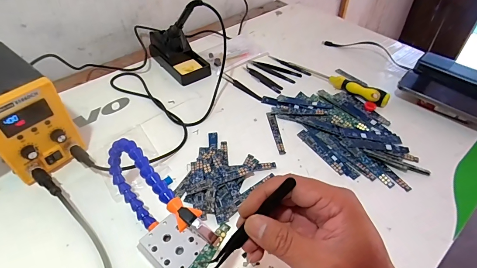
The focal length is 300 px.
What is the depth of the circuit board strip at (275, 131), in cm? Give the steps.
Edge pixels: (269, 112), (282, 154)
Real size parallel to the image plane ≈ 7.6 cm
Size in pixels = √((282 - 269)² + (154 - 112)²) = 44 px
Depth = focal length × real size / size in pixels = 300 × 7.6 / 44 = 51.8 cm
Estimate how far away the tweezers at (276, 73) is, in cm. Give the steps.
Edge pixels: (254, 60), (300, 77)
Real size parallel to the image plane ≈ 10.6 cm
Size in pixels = √((300 - 254)² + (77 - 60)²) = 49 px
Depth = focal length × real size / size in pixels = 300 × 10.6 / 49 = 64.9 cm
